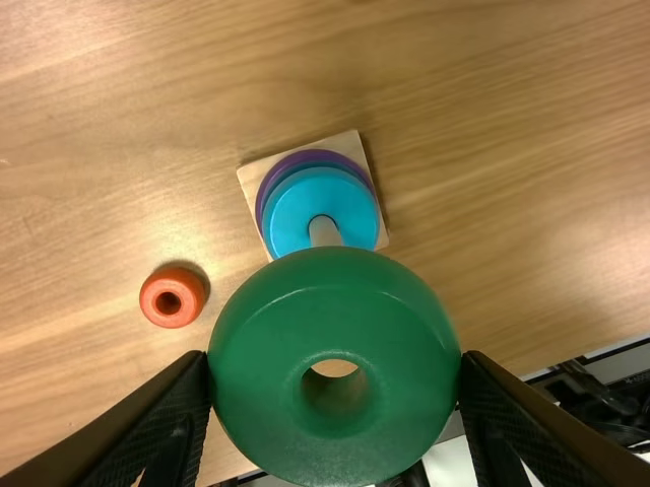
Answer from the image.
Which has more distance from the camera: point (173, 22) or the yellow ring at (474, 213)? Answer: No yellow ring in view.
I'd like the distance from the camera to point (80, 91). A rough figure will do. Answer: 10 inches.
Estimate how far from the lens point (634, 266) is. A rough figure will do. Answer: 13 inches.
